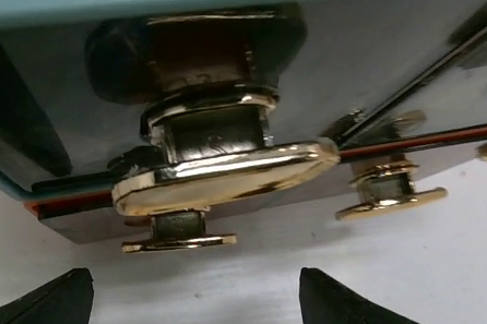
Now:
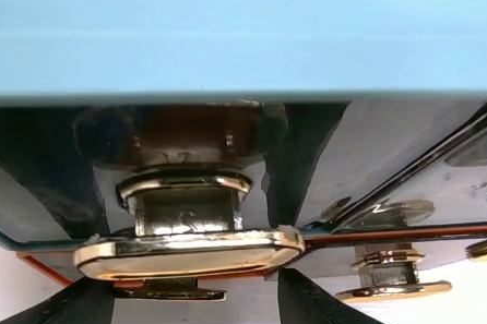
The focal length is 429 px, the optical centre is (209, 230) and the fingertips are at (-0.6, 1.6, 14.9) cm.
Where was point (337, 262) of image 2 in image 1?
[334, 182]
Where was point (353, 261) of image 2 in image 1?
[350, 178]
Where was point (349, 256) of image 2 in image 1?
[346, 175]
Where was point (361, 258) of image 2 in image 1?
[359, 174]
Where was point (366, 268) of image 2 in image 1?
[364, 184]
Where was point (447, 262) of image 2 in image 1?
[440, 169]
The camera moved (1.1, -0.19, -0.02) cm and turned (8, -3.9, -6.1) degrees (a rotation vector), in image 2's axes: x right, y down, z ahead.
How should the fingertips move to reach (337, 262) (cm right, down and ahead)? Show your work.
Same point in image 1: (334, 182)
Lens distortion: small
Corrected for the turn = (334, 182) rotated by (-8, 3.9, 6.1) degrees = (367, 257)
Shift in x = 367 - 337 = 30 px
Pixels from centre = 367 - 209 = 158 px
Depth = (focal length * move right - pixels from centre * move ahead) / shift = (429 * 1.1 - 158 * (-0.02)) / 30 = (471.9 - (-3.16)) / 30 = 475.06 / 30 = 15.8 cm
Right of the camera = (x - centre x) * depth / focal length = (337 - 209) * 15.8 / 429 = 4.7 cm
Down from the camera = (y - centre y) * depth / focal length = (262 - 230) * 15.8 / 429 = 1.2 cm
Offset = (right, down, depth) - fingertips = (4.7, 1.2, 15.8) - (-0.6, 1.6, 14.9) = (5.3, -0.4, 0.9) cm
Between the fingers? no
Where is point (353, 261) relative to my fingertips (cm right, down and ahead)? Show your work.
Same point in image 1: (350, 178)
Lens distortion: small
Corrected for the turn = (350, 178) rotated by (-8, 3.9, 6.1) degrees = (384, 255)
Shift in x = 384 - 353 = 31 px
Pixels from centre = 384 - 209 = 175 px
Depth = (focal length * move right - pixels from centre * move ahead) / shift = (429 * 1.1 - 175 * (-0.02)) / 31 = (471.9 - (-3.5)) / 31 = 475.4 / 31 = 15.3 cm
Right of the camera = (x - centre x) * depth / focal length = (353 - 209) * 15.3 / 429 = 5.1 cm
Down from the camera = (y - centre y) * depth / focal length = (261 - 230) * 15.3 / 429 = 1.1 cm
Offset = (right, down, depth) - fingertips = (5.1, 1.1, 15.3) - (-0.6, 1.6, 14.9) = (5.7, -0.5, 0.4) cm
Between the fingers? no
